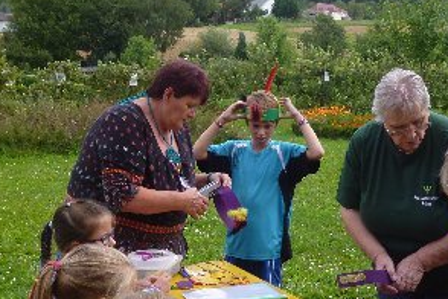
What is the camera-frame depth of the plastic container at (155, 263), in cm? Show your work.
Opposite edges: (128, 260), (182, 258)
Physical size across the view ~ 21.2 cm
Size in pixels = sqrt((182 - 128)**2 + (260 - 258)**2) = 54 px
Focal length ~ 830 px
Distance = focal length * physical size / size in pixels = 830 * 21.2 / 54 = 325.9 cm
